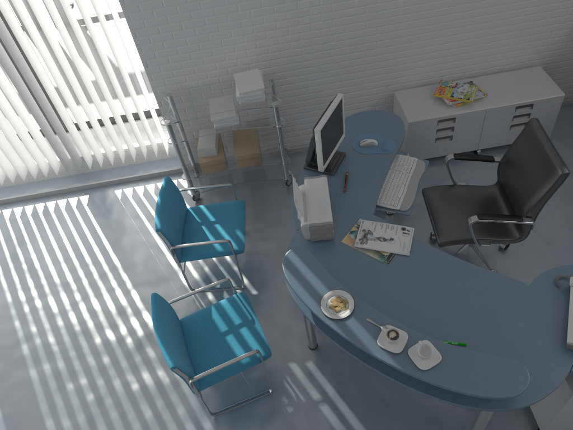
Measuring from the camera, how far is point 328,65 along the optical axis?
3918 millimetres

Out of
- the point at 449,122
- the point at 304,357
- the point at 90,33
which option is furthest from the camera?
the point at 449,122

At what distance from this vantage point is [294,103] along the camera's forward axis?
4.14 m

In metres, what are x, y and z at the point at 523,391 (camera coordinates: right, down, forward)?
(0.96, 0.71, 2.00)

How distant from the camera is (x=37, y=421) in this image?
10.2 ft

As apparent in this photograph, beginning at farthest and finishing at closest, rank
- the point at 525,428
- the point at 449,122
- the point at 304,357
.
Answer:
the point at 449,122 > the point at 304,357 > the point at 525,428

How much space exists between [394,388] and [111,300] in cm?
209

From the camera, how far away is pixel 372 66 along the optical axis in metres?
3.97

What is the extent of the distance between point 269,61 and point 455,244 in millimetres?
1943

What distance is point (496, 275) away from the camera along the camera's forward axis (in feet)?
8.30

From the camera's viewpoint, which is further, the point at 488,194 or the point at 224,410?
the point at 488,194

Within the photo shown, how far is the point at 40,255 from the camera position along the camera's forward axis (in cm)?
402

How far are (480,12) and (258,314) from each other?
9.14 ft

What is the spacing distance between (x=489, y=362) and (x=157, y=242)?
2694 millimetres

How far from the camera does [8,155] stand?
4225 mm

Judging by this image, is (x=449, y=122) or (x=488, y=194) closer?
(x=488, y=194)

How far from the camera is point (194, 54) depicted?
146 inches

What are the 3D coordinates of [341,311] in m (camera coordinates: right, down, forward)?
(0.26, 0.45, 2.33)

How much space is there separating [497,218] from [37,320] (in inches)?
126

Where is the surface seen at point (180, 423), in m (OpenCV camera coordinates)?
(-0.64, 1.25, 2.98)

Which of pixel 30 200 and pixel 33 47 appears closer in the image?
pixel 33 47

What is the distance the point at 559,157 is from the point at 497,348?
1194mm

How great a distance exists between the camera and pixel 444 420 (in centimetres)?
282
